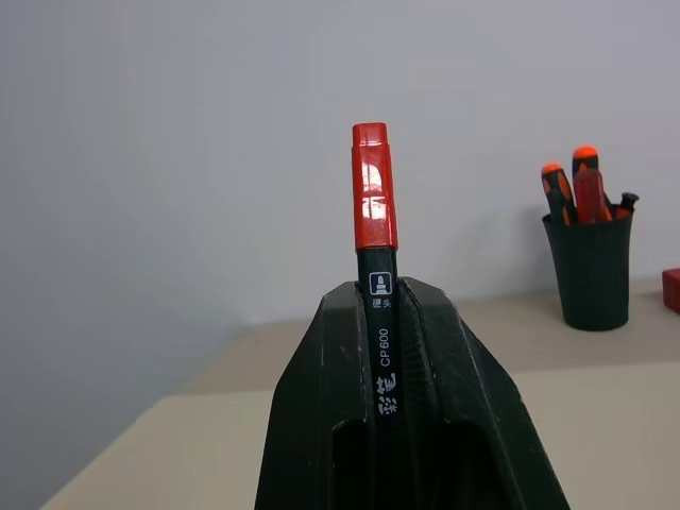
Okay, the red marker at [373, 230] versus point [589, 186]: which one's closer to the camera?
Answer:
The red marker at [373, 230].
